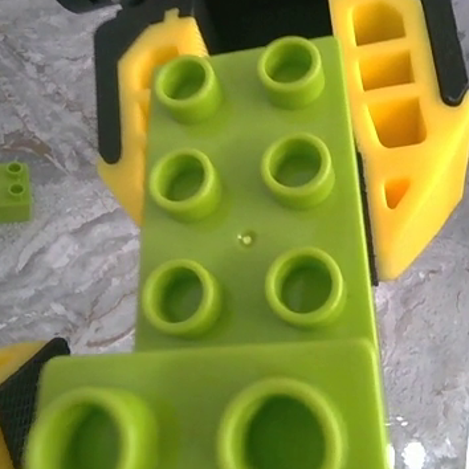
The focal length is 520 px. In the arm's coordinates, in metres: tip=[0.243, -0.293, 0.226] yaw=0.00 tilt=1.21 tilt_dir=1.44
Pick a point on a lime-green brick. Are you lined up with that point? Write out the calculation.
Lime-green brick: at (255, 260)
Spot straight below the gripper: (276, 369)
Offset right in the image ≈ -0.014 m
Offset up in the image ≈ 0.000 m
Image right, in the arm's axes = (cos(yaw), sin(yaw)) = (cos(0.00), sin(0.00)) = (1.000, 0.000)
Image up, in the arm's axes = (-sin(yaw), cos(yaw)) = (0.000, 1.000)
Move = offset right × image right + offset up × image up = -0.014 × (1.000, 0.000) + 0.000 × (0.000, 1.000) = (-0.014, 0.000) m
New position = tip + move = (0.243, -0.293) + (-0.014, 0.000) = (0.229, -0.293) m
Length of the move = √((-0.014)² + 0.000²) = 0.014 m
Lined up (within 0.02 m)? 0.014 < 0.02, so yes
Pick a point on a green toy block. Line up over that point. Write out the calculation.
Green toy block: at (266, 415)
Spot straight below the gripper: (276, 369)
Offset right in the image ≈ -0.014 m
Offset up in the image ≈ -0.020 m
Image right, in the arm's axes = (cos(yaw), sin(yaw)) = (cos(0.00), sin(0.00)) = (1.000, 0.000)
Image up, in the arm's axes = (-sin(yaw), cos(yaw)) = (0.000, 1.000)
Move = offset right × image right + offset up × image up = -0.014 × (1.000, 0.000) + (-0.020) × (0.000, 1.000) = (-0.014, -0.020) m
New position = tip + move = (0.243, -0.293) + (-0.014, -0.020) = (0.229, -0.313) m
Length of the move = √((-0.014)² + (-0.020)²) = 0.024 m
Already lined up (within 0.02 m)? 0.024 ≥ 0.02, so no
